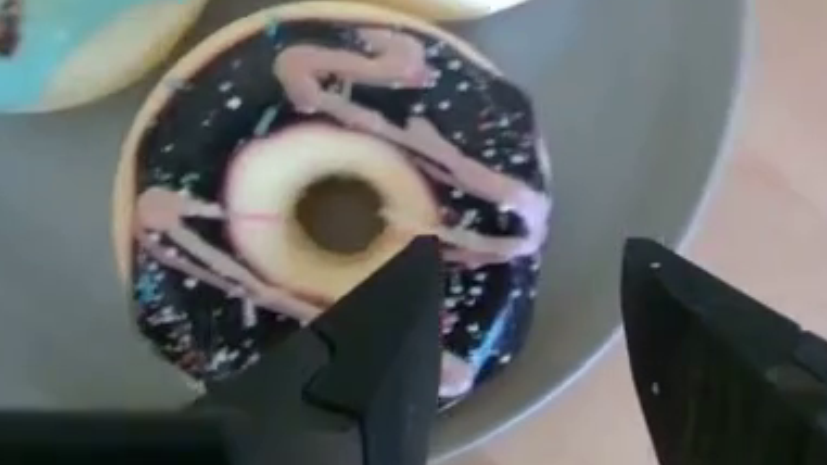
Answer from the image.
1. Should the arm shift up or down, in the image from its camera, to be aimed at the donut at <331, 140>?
Up
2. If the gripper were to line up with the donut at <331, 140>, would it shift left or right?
Left
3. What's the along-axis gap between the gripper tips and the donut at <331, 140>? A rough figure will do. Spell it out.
Two centimetres
